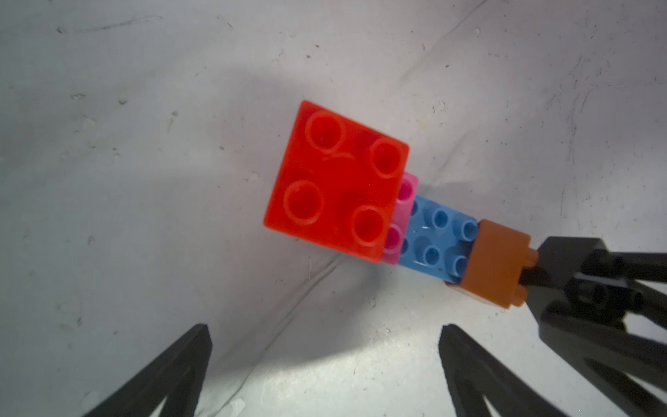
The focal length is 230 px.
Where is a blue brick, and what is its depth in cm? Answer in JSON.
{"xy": [441, 233], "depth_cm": 10.7}
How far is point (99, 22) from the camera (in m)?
0.100
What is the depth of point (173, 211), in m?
0.103
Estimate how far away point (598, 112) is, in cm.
16.5
